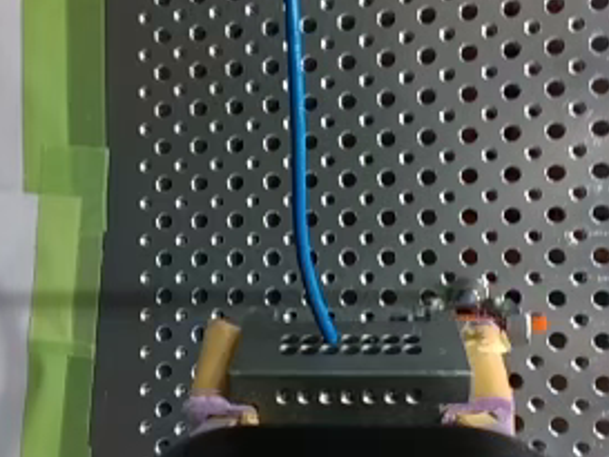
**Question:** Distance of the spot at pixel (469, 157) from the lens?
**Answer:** 32.4 centimeters

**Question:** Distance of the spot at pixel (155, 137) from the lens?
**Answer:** 36.6 centimeters

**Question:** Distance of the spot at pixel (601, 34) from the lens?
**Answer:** 31.1 centimeters

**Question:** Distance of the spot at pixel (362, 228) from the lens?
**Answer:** 33.5 centimeters

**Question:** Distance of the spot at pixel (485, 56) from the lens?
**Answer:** 32.4 centimeters

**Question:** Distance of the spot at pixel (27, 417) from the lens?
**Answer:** 37.9 centimeters

